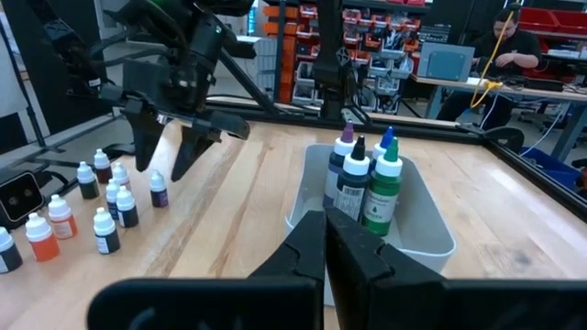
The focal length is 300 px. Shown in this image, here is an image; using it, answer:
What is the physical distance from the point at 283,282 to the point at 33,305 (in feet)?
1.022

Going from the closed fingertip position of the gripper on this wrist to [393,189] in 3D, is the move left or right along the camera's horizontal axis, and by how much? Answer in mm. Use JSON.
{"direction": "right", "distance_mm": 99}

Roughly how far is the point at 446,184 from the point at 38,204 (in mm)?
573

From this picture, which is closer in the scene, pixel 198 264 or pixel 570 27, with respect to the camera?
pixel 198 264

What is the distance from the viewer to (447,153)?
632mm

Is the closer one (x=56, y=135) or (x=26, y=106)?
(x=26, y=106)

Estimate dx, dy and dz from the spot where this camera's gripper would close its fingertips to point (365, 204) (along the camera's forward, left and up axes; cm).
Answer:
(23.9, -7.2, -2.6)

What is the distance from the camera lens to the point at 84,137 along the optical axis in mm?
2478

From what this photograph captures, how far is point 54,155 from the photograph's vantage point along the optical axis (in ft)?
7.034

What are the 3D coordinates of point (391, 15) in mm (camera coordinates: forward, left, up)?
(2022, -659, 1034)

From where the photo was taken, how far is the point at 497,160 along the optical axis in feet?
2.031

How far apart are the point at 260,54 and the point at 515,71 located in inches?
79.29

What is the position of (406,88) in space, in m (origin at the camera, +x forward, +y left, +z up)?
(2.409, -0.909, 0.633)

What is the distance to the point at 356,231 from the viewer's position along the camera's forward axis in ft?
0.271

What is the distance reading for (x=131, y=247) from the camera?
0.309 m

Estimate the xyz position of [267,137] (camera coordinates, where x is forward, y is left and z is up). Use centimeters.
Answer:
(61.6, 5.6, 5.9)

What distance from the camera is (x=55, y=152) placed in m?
2.188

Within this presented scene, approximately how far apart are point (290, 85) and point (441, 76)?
1152 millimetres

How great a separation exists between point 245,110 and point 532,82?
2.467m

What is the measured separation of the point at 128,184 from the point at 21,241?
4.68 inches

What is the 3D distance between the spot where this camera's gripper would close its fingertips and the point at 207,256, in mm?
236

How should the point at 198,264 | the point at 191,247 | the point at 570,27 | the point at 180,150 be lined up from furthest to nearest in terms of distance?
1. the point at 570,27
2. the point at 180,150
3. the point at 191,247
4. the point at 198,264

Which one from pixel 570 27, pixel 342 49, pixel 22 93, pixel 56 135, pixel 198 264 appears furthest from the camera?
pixel 570 27

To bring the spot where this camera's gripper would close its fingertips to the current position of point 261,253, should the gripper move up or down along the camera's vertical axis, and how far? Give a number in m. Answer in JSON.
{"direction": "down", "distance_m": 0.075}

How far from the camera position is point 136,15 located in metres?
0.296

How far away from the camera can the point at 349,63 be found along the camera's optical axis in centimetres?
64.7

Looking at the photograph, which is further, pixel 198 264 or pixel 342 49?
pixel 342 49
